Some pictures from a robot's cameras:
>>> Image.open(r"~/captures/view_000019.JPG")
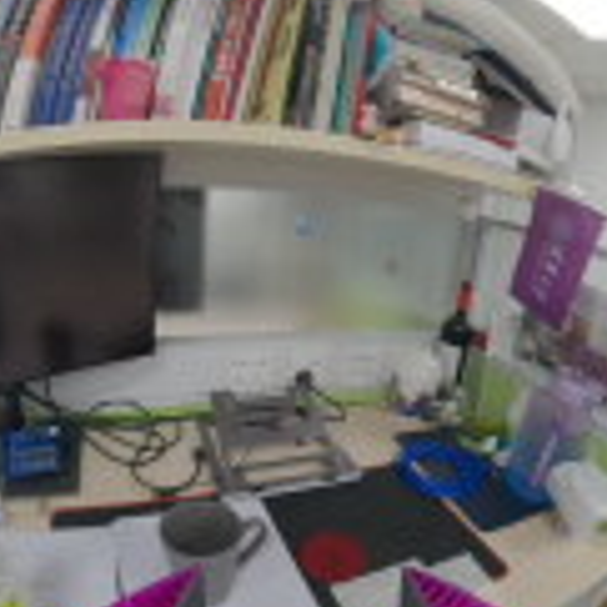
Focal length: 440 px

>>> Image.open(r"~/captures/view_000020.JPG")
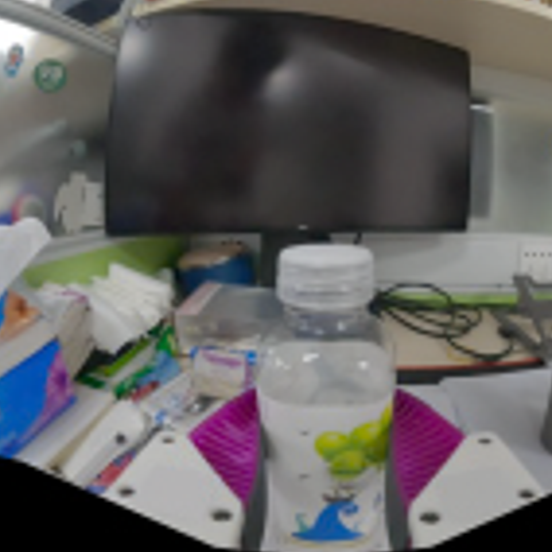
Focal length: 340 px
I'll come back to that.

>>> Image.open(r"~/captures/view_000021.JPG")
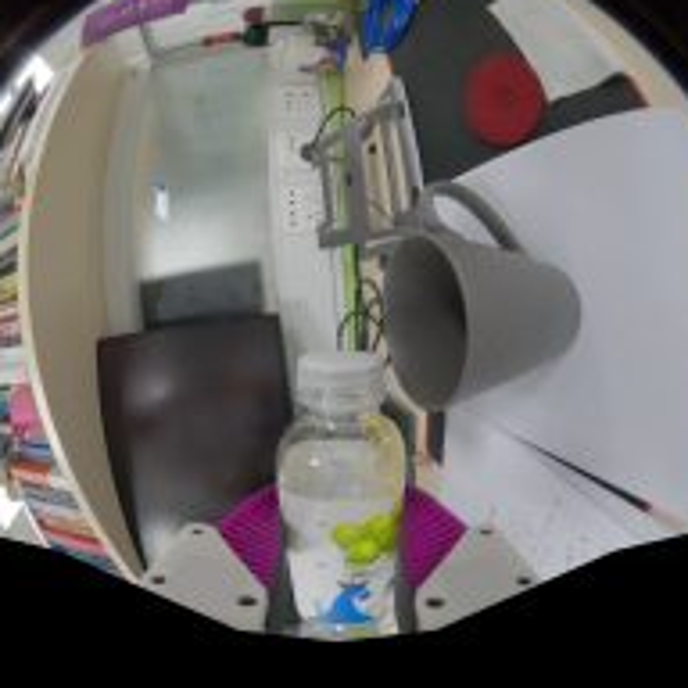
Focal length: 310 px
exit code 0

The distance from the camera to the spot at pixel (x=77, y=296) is 33.3 centimetres.
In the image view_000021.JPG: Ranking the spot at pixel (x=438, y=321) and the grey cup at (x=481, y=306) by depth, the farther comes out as the spot at pixel (x=438, y=321).
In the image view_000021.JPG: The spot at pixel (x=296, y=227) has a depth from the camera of 49.7 centimetres.
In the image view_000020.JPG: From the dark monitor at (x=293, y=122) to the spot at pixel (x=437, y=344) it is 37.1 centimetres.
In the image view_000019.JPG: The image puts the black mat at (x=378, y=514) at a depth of 56.9 centimetres.
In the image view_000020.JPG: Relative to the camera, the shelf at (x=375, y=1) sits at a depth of 32.3 centimetres.
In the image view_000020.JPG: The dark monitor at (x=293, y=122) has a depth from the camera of 42.4 centimetres.
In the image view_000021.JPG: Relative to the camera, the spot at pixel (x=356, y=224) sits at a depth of 38.3 centimetres.
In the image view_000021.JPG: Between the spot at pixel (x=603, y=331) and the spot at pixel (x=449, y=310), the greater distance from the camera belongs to the spot at pixel (x=449, y=310).
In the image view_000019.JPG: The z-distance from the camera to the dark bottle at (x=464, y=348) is 86.6 centimetres.
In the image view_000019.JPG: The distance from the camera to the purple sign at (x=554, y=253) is 59.6 centimetres.
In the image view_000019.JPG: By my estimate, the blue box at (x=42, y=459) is 54.6 centimetres from the camera.
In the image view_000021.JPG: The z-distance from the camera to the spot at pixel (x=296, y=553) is 10.4 centimetres.
